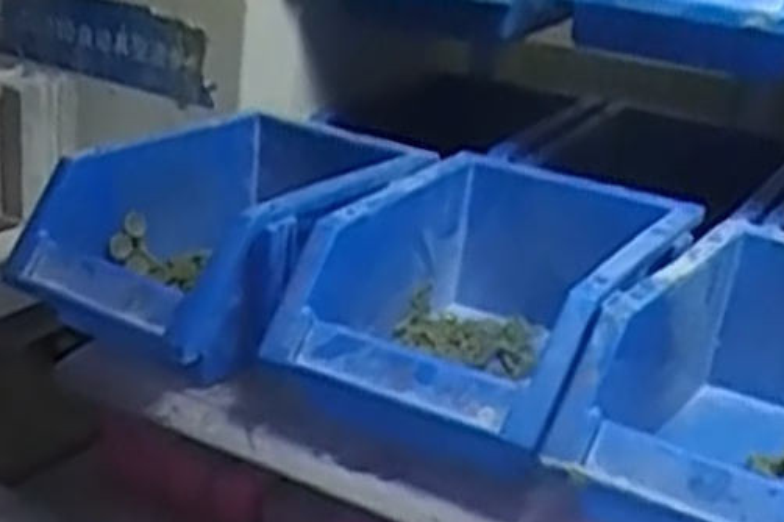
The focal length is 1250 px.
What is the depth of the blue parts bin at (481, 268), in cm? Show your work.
Endpoints: (260, 356), (702, 213)
Physical span ≈ 20.5 cm
Apparent span = sqrt((702 - 260)^2 + (356 - 213)^2) = 465 px
Distance from the camera = focal length * physical span / apparent span = 1250 * 20.5 / 465 = 55.1 cm
